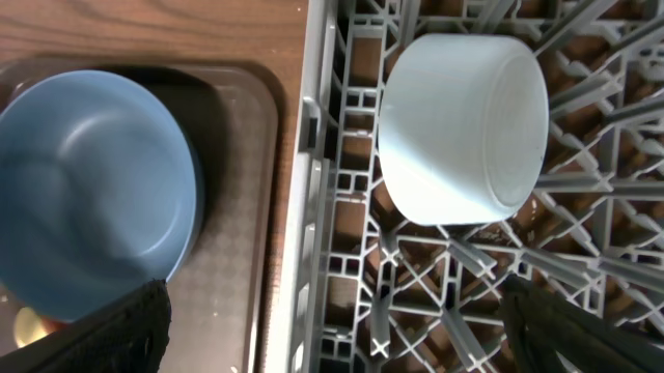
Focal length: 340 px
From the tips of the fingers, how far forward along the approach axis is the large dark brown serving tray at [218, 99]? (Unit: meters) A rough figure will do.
0.23 m
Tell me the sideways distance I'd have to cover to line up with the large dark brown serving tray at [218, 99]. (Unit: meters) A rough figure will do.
0.10 m left
